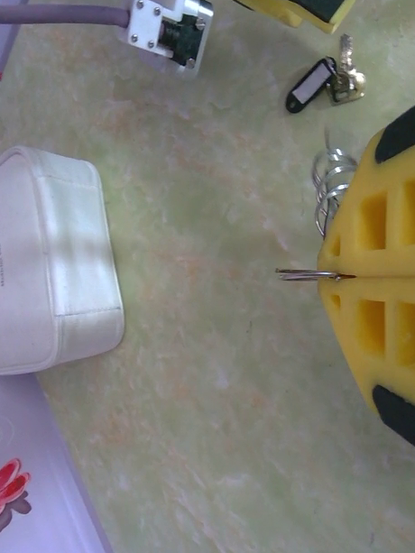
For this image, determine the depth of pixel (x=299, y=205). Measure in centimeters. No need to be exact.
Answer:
30 centimetres.
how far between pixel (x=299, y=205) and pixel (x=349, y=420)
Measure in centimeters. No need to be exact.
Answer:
18 centimetres.
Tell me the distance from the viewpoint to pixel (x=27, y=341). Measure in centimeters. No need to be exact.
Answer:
39 centimetres.
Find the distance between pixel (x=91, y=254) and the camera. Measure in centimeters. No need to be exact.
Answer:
41 centimetres.
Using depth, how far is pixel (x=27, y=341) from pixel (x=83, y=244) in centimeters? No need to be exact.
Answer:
12 centimetres.
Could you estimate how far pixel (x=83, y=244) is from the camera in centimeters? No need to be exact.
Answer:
41 centimetres.
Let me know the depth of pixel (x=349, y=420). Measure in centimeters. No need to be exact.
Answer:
28 centimetres.
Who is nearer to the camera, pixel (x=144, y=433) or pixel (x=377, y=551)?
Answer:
Pixel (x=377, y=551).
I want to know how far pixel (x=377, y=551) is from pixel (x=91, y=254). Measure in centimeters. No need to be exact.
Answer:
39 centimetres.
